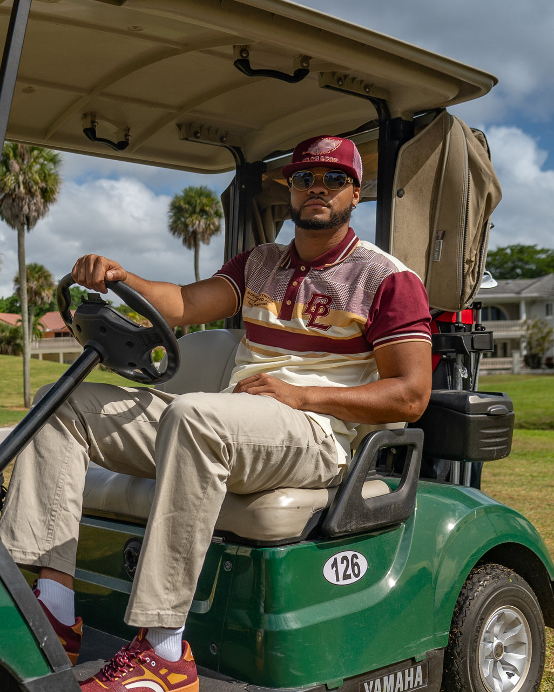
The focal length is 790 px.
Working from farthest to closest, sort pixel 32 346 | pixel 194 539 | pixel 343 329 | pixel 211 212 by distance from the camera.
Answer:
pixel 32 346
pixel 211 212
pixel 343 329
pixel 194 539

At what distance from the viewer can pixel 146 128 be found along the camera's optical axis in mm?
3327

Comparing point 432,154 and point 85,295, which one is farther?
point 432,154

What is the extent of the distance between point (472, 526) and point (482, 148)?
1377 millimetres

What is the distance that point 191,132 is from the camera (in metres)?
3.38

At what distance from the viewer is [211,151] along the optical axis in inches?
143

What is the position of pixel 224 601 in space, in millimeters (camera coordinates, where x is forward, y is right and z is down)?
(2111, -140, 686)

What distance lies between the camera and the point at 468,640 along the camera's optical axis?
8.16 ft

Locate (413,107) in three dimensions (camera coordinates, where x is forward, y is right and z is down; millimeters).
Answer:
(2776, 483, -842)

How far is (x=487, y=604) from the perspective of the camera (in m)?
2.55

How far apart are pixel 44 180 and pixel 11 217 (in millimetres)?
1325

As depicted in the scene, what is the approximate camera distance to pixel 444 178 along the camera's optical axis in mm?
2794

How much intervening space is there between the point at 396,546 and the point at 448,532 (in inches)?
8.0

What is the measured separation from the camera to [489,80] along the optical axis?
2.67 metres

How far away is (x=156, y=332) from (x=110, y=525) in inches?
26.2

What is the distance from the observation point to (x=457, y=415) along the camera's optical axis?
259 cm

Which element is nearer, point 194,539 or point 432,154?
point 194,539

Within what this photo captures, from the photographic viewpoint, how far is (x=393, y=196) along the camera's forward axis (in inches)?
109

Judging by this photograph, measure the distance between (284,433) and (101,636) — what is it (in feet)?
2.94

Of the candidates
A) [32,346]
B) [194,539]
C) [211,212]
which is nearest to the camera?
[194,539]

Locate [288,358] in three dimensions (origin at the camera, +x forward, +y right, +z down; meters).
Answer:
(2.47, 0.04, 0.04)

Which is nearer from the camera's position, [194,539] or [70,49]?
[194,539]

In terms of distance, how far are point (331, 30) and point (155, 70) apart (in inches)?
31.9
